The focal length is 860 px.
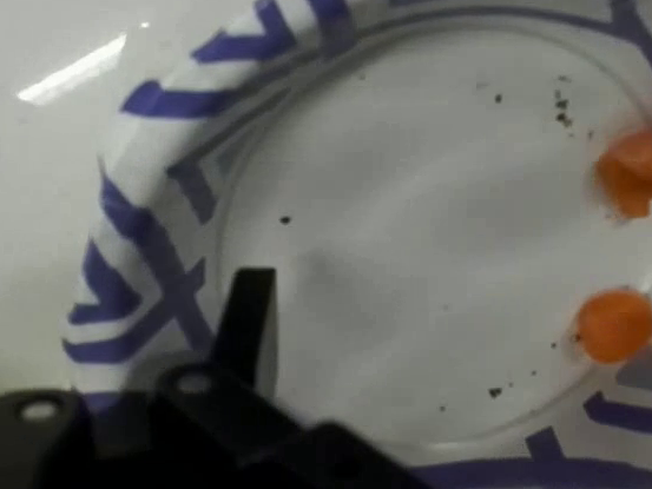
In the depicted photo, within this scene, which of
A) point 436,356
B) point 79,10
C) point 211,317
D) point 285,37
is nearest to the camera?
point 285,37

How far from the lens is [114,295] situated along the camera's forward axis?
144 mm

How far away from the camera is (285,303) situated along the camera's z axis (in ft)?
0.620

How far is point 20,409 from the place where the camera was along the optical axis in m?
0.107

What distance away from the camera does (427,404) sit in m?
0.206

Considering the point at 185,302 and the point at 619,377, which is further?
the point at 619,377

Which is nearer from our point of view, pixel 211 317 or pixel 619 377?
pixel 211 317

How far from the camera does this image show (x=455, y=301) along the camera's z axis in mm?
194

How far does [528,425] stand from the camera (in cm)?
20.8

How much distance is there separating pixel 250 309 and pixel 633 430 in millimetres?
104

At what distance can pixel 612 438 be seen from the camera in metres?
0.199

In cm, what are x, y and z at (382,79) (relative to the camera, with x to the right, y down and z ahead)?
(1.1, -3.3, 16.9)

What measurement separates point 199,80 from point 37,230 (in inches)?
2.62

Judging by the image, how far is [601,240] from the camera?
0.191 meters

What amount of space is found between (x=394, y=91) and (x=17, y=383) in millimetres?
105

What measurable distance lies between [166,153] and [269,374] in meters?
0.039

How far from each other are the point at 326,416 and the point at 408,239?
4.7 cm

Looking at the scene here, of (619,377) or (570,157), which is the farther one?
(619,377)

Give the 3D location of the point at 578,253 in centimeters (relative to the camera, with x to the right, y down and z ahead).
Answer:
(5.6, 0.2, 19.2)

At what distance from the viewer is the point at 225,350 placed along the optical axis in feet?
0.420

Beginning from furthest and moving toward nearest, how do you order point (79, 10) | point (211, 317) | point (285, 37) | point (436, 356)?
point (436, 356) → point (211, 317) → point (79, 10) → point (285, 37)

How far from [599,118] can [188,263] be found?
0.089 metres

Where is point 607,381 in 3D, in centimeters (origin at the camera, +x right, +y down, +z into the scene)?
(6.6, 3.2, 20.3)
